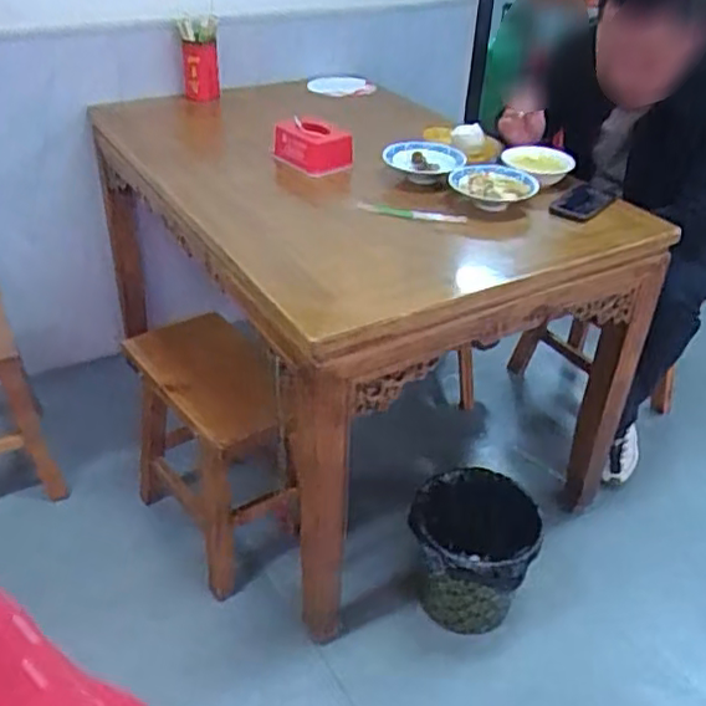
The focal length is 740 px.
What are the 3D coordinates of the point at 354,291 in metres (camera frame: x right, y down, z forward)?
(0.003, -0.097, 1.170)

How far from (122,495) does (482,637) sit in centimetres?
84.8

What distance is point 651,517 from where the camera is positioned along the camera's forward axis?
1.848m

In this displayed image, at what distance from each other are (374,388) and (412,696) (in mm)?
631

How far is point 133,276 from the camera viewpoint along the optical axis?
6.319ft

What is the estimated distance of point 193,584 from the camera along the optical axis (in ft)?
5.201

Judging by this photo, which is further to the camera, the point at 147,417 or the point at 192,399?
the point at 147,417

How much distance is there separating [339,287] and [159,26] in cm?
83.8

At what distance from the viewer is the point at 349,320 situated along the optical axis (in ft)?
3.590

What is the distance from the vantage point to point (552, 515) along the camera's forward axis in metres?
1.717

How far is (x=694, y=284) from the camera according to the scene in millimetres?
1630

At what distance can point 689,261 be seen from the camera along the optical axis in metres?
1.572

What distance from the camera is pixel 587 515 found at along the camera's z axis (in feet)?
5.778

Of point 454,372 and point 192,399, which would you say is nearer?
point 192,399

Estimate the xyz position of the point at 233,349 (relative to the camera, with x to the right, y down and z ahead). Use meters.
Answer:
(-0.240, -0.006, 1.485)

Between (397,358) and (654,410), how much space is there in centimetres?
123.6

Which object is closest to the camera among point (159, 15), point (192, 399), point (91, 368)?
point (192, 399)

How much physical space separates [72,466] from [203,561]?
1.391ft

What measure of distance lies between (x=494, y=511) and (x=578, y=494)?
1.311 feet

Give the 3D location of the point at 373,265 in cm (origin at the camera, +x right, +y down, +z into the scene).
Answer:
(3.5, -14.9, 126.3)

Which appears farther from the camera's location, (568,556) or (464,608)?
(568,556)

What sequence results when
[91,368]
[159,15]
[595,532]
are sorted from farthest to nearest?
1. [91,368]
2. [595,532]
3. [159,15]

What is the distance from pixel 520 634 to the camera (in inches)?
58.79
